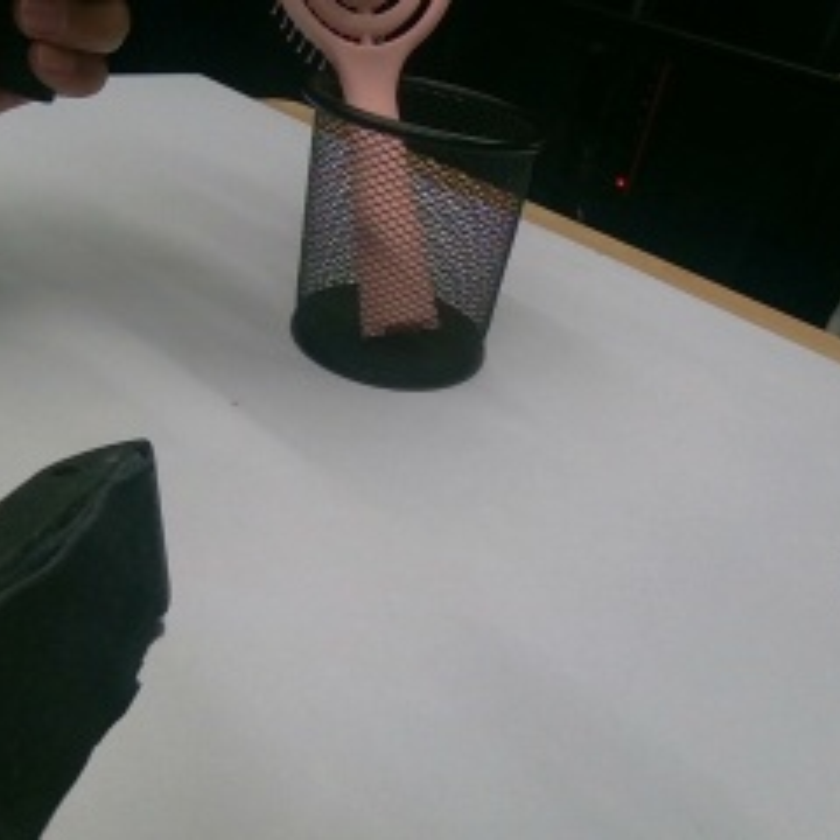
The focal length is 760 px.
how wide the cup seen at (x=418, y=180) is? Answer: 0.078 m
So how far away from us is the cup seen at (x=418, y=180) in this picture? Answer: 0.254 m
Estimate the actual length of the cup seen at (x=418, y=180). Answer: 0.125 m
